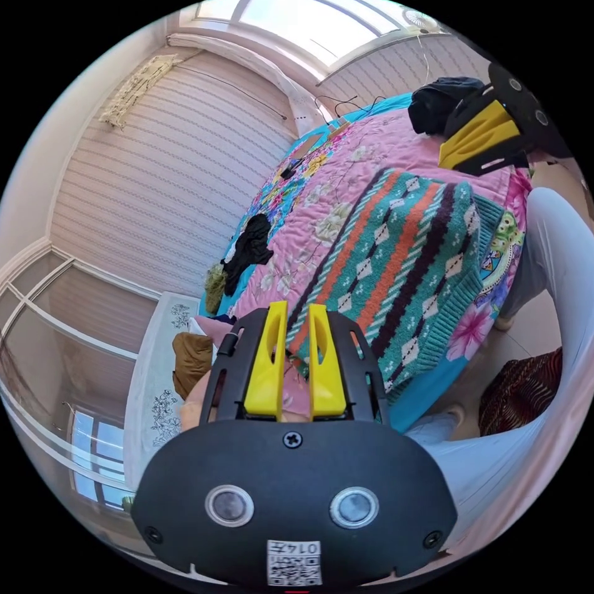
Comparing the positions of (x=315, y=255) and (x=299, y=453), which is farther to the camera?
(x=315, y=255)

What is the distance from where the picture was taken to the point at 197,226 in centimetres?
193.2

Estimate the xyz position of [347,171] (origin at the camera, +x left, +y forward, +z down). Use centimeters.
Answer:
(-23.6, 68.9, -59.6)

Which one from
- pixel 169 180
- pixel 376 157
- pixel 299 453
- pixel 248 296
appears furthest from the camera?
pixel 169 180

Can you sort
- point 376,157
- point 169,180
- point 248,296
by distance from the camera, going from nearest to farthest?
point 376,157 → point 248,296 → point 169,180

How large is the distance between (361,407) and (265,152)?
257.2cm

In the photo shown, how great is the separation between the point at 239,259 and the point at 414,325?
4.288ft

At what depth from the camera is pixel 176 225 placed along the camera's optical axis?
1.81 m

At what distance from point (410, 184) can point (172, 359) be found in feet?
6.34

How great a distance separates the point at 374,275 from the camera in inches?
14.95

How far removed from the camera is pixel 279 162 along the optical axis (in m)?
1.90

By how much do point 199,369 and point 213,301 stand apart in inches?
37.71

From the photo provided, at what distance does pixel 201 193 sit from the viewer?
69.13 inches

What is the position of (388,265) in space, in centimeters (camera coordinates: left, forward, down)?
(-20.3, 35.7, -7.1)

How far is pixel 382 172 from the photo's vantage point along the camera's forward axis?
38.4 cm

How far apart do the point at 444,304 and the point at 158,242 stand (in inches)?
105.38

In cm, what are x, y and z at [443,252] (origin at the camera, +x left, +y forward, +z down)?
(-28.2, 26.3, -8.8)

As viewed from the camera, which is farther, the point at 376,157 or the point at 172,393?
the point at 172,393

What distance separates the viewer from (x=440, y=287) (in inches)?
10.69

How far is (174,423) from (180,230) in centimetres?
209.1

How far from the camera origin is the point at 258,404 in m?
0.06

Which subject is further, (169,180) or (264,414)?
(169,180)

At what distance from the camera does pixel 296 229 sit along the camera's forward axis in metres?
0.84
